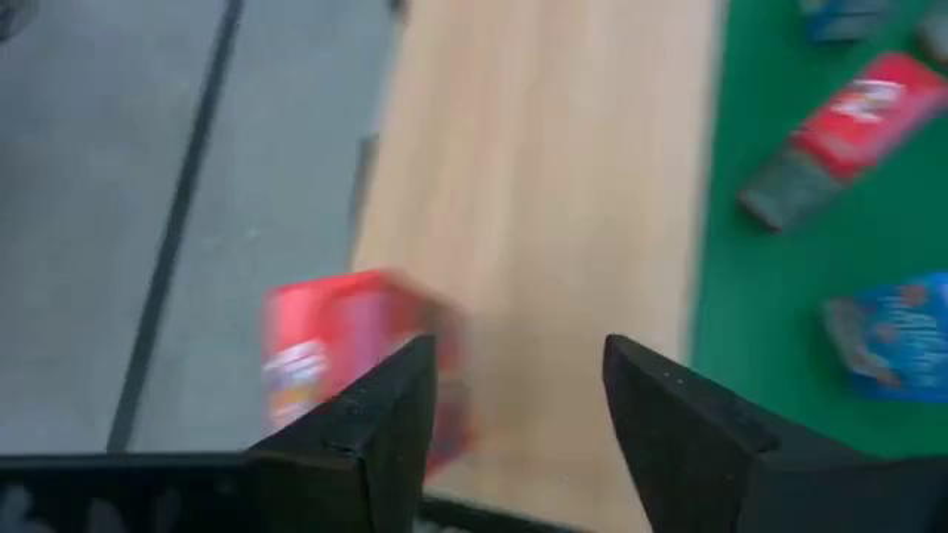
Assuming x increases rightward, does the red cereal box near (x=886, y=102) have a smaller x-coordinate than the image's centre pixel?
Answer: No
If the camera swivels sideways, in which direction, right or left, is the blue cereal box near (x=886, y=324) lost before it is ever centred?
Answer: Left
